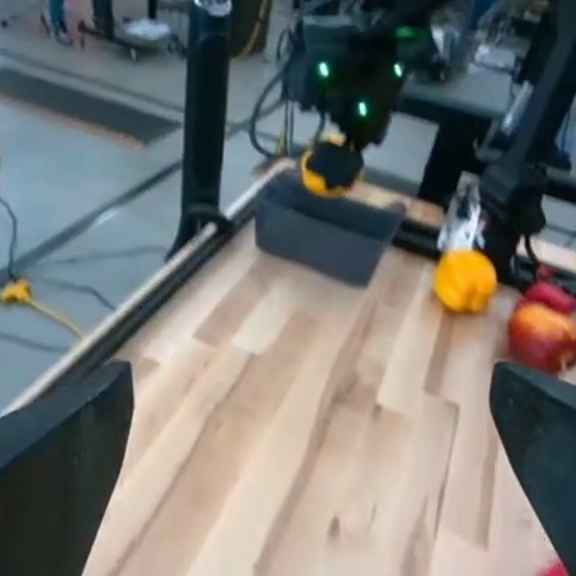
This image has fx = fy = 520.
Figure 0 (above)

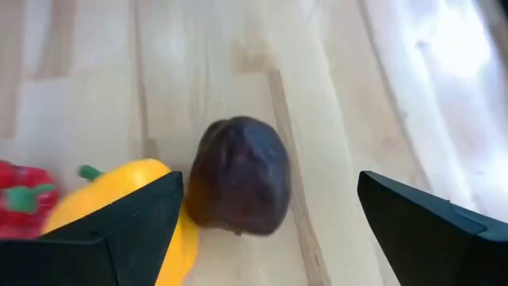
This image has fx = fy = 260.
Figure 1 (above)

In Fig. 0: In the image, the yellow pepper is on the right.
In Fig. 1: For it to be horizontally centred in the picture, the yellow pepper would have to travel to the right.
